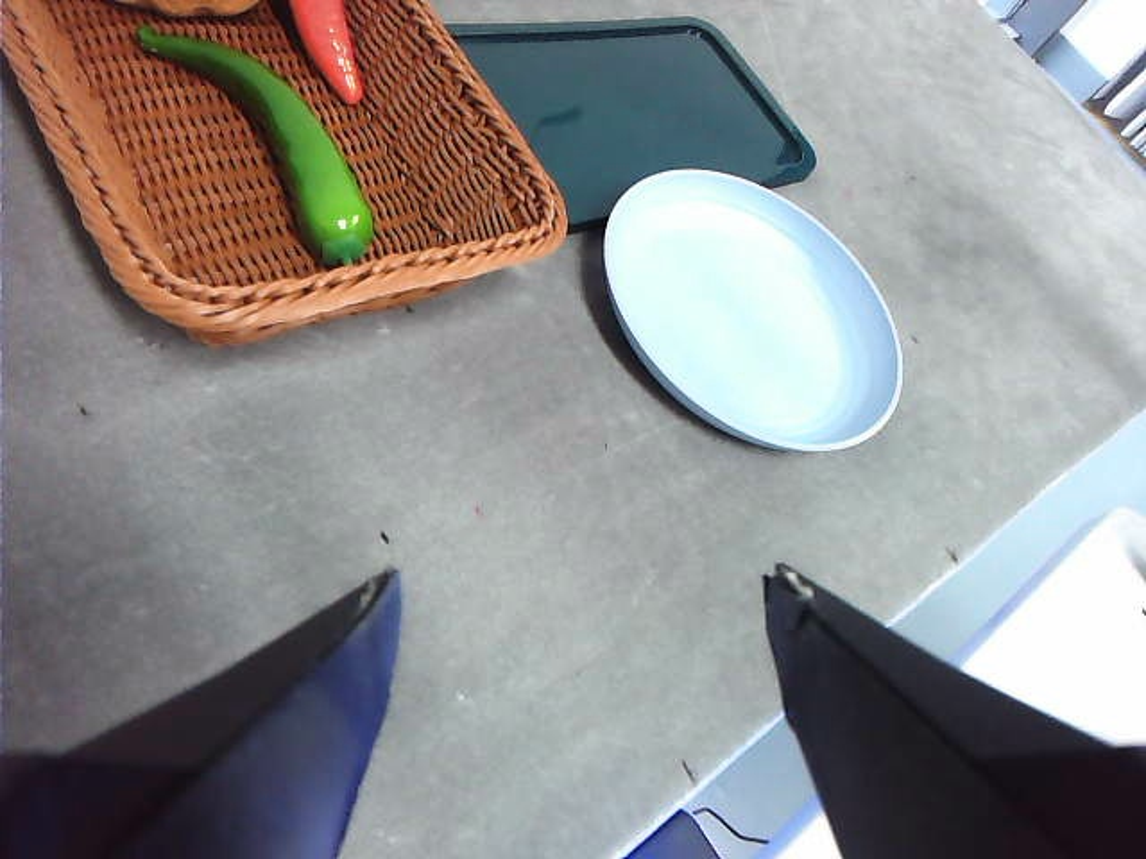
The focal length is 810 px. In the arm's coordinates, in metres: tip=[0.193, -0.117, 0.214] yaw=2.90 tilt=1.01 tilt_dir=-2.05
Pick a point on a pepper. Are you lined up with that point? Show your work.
Pepper: at (308, 151)
Where the gripper would land if lowered straight down: (379, 837)
Error right in the image ≈ -0.078 m
Error up in the image ≈ 0.268 m
Image right, in the arm's axes = (cos(yaw), sin(yaw)) = (cos(2.90), sin(2.90)) = (-0.971, 0.239)
Image up, in the arm's axes = (-sin(yaw), cos(yaw)) = (-0.239, -0.971)
Move = error right * image right + error up * image up = -0.078 * (-0.971, 0.239) + 0.268 * (-0.239, -0.971) = (0.012, -0.279) m
Target = tip + move = (0.193, -0.117) + (0.012, -0.279) = (0.205, -0.396) m
Length of the move = sqrt(0.012^2 + (-0.279)^2) = 0.279 m
Lined up (within 0.02 m)? 0.279 >= 0.02, so no
